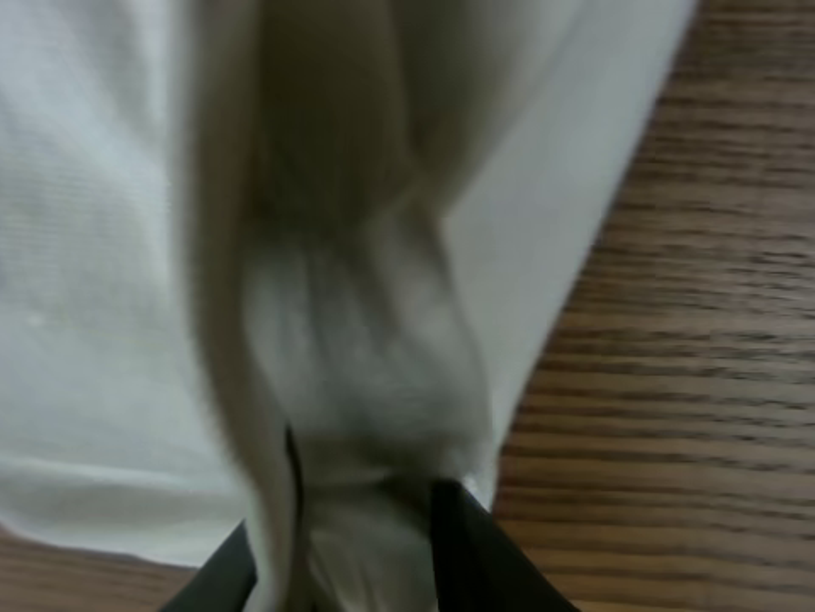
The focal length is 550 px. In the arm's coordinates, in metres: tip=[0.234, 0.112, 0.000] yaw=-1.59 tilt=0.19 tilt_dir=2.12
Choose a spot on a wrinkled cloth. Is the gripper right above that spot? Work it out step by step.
Wrinkled cloth: pixel (50, 136)
Going straight down, the gripper lands at: (381, 488)
Error right in the image ≈ -0.053 m
Error up in the image ≈ 0.057 m
Image right, in the arm's axes = (cos(yaw), sin(yaw)) = (cos(-1.59), sin(-1.59)) = (-0.019, -1.000)
Image up, in the arm's axes = (-sin(yaw), cos(yaw)) = (1.000, -0.019)
Move = error right × image right + error up × image up = -0.053 × (-0.019, -1.000) + 0.057 × (1.000, -0.019) = (0.058, 0.052) m
Target = tip + move = (0.234, 0.112) + (0.058, 0.052) = (0.292, 0.164) m
Length of the move = √(0.058² + 0.052²) = 0.078 m
Lined up (within 0.02 m)? 0.078 ≥ 0.02, so no
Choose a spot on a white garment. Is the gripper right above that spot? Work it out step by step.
White garment: pixel (19, 368)
Going straight down, the gripper lands at: (381, 488)
Error right in the image ≈ -0.072 m
Error up in the image ≈ 0.013 m
Image right, in the arm's axes = (cos(yaw), sin(yaw)) = (cos(-1.59), sin(-1.59)) = (-0.019, -1.000)
Image up, in the arm's axes = (-sin(yaw), cos(yaw)) = (1.000, -0.019)
Move = error right × image right + error up × image up = -0.072 × (-0.019, -1.000) + 0.013 × (1.000, -0.019) = (0.014, 0.072) m
Target = tip + move = (0.234, 0.112) + (0.014, 0.072) = (0.248, 0.184) m
Length of the move = √(0.014² + 0.072²) = 0.073 m
Lined up (within 0.02 m)? 0.073 ≥ 0.02, so no
